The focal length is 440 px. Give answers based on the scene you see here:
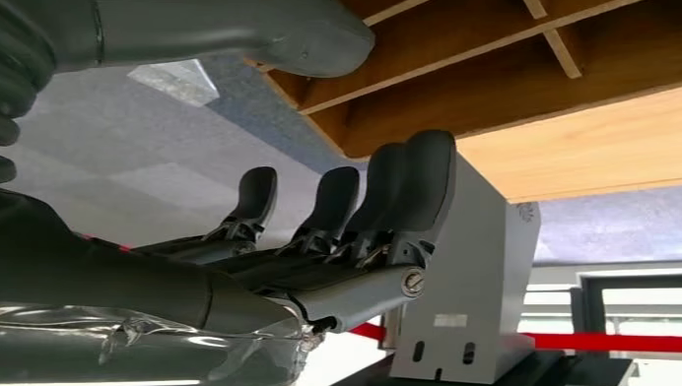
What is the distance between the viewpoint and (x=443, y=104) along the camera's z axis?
0.722ft

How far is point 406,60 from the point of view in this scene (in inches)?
7.98

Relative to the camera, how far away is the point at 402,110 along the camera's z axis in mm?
234

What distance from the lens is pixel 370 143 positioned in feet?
0.79

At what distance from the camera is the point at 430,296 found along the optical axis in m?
0.93

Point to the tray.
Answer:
(535, 67)

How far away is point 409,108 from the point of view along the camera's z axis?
0.23 m

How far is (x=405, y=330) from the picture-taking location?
35.41 inches
